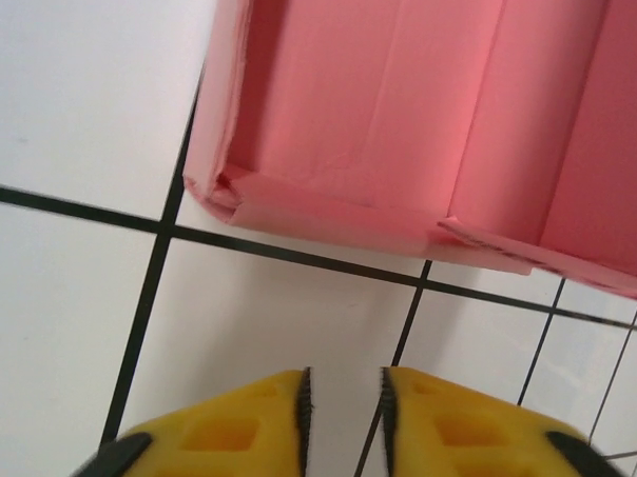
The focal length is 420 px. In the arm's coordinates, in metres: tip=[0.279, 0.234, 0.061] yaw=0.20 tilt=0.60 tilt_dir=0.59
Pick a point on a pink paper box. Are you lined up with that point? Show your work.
Pink paper box: at (408, 117)
Going straight down, the gripper lands at: (260, 312)
Offset right in the picture ≈ 0.056 m
Offset up in the picture ≈ 0.060 m
Picture right, in the arm's axes = (cos(yaw), sin(yaw)) = (cos(0.20), sin(0.20)) = (0.980, 0.199)
Picture up, in the arm's axes = (-sin(yaw), cos(yaw)) = (-0.199, 0.980)
Move = offset right * picture right + offset up * picture up = 0.056 * (0.980, 0.199) + 0.060 * (-0.199, 0.980) = (0.043, 0.070) m
New position = tip + move = (0.279, 0.234) + (0.043, 0.070) = (0.322, 0.304) m
Distance to move = sqrt(0.043^2 + 0.070^2) = 0.082 m
Lined up (within 0.02 m)? 0.082 >= 0.02, so no
